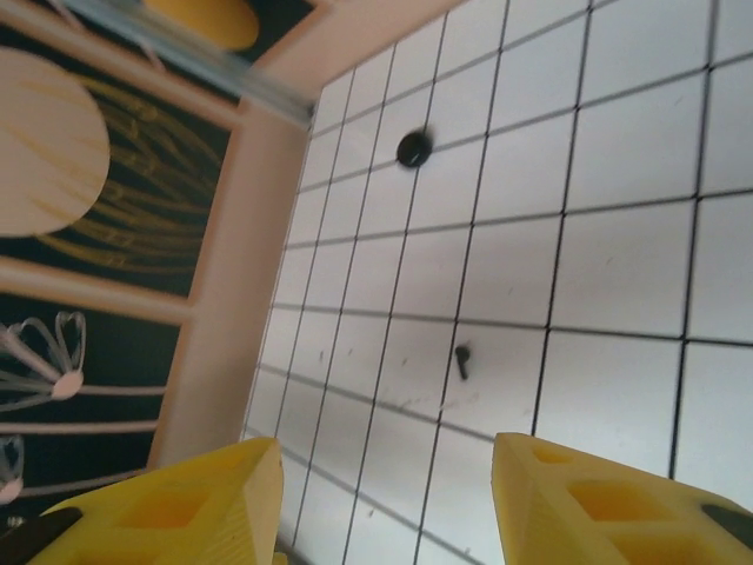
If the robot turned its wrist camera as little as possible so that the tiles at (612, 296) just slipped out of view, would it turn right or left?
left
Which object has less sideways clearance from the picture's right border, the tiny black earbud at (462, 358) or the tiles at (612, 296)?
the tiles
